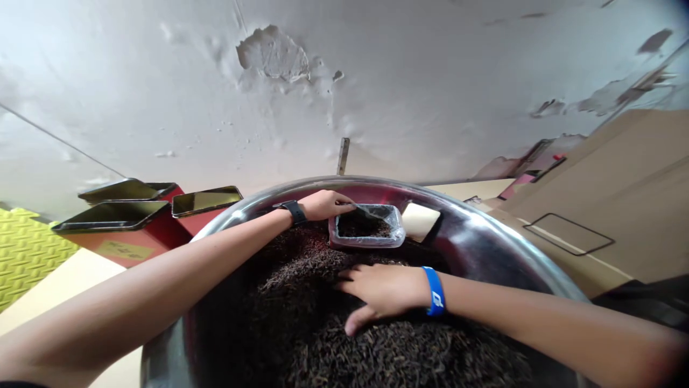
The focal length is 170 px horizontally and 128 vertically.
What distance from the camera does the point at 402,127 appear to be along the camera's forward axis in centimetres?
63.9

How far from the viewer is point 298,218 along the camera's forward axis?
27.1 cm

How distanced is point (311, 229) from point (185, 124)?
50.4 centimetres

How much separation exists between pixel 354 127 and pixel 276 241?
519mm

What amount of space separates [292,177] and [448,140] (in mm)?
719

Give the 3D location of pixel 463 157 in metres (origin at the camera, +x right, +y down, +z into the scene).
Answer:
(0.644, -0.248, 0.858)

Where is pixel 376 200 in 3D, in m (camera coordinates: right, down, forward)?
(0.124, 0.027, 0.529)

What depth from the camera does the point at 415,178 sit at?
874mm

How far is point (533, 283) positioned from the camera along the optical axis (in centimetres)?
26.2

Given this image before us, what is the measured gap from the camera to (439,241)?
0.44 m

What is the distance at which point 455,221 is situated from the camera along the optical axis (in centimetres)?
41.5

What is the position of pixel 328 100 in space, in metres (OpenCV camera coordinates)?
(-0.023, -0.357, 0.488)

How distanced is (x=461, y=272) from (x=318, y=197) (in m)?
0.40

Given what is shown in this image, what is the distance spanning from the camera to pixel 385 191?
50.6 centimetres

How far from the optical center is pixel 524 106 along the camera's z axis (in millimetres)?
676

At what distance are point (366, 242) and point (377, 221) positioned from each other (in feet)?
0.26

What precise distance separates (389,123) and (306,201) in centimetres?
53.1

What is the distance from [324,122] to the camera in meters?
0.53
